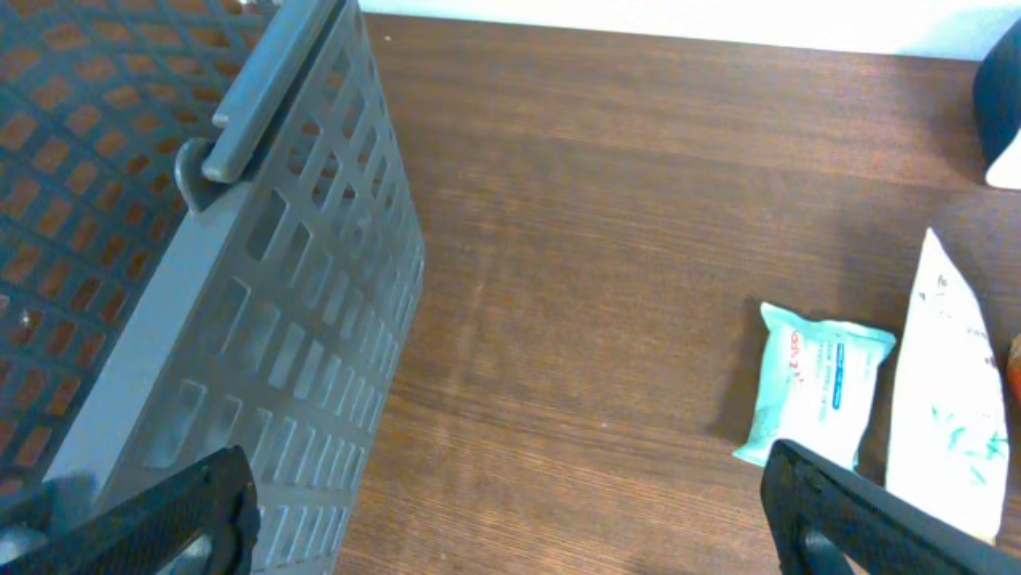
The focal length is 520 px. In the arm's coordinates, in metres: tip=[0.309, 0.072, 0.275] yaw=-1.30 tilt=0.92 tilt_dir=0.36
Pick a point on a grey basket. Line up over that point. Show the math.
Grey basket: pixel (249, 366)
Where the gripper would land: (560, 524)
Offset right in the picture ≈ -0.107 m
Offset up in the picture ≈ 0.047 m
Picture right, in the arm's axes = (cos(yaw), sin(yaw)) = (cos(-1.30), sin(-1.30)) = (0.267, -0.964)
Picture up, in the arm's axes = (-sin(yaw), cos(yaw)) = (0.964, 0.267)
Move = offset right · picture right + offset up · picture up = -0.107 · (0.267, -0.964) + 0.047 · (0.964, 0.267) = (0.017, 0.116) m
Goal = tip + move = (0.309, 0.072) + (0.017, 0.116) = (0.326, 0.188) m
Length of the move = √(0.017² + 0.116²) = 0.117 m
Lined up already (within 0.02 m)? 0.117 ≥ 0.02, so no
